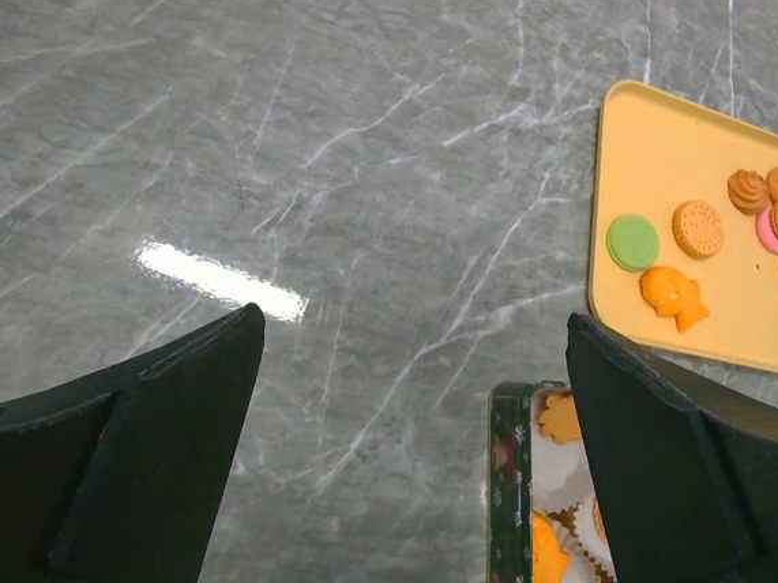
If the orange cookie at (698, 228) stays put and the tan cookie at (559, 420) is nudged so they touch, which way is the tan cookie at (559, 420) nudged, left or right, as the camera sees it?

right

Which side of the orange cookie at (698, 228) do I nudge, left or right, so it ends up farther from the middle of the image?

left

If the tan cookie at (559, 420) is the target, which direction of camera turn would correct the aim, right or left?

right

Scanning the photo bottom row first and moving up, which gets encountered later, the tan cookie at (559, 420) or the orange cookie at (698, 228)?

the orange cookie

